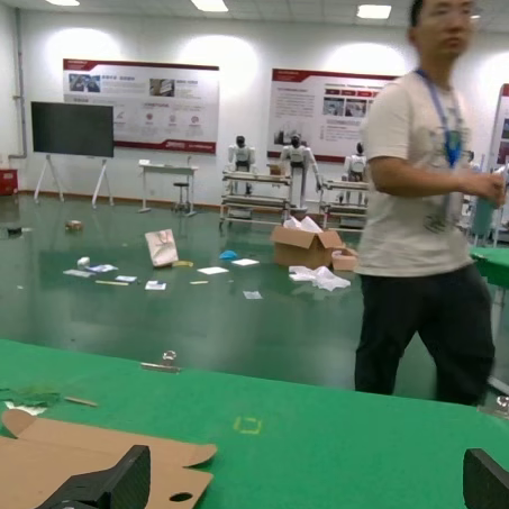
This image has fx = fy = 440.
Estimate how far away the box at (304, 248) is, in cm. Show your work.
Actual span ≈ 61.0 cm
Edges: (275, 246), (333, 250)
Apparent span = √((333 - 275)² + (250 - 246)²) = 58 px
Depth = focal length × actual span / apparent span = 440 × 61.0 / 58 = 462.8 cm
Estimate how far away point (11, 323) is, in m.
2.863
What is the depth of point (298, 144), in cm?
652.4
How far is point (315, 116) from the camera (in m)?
6.780
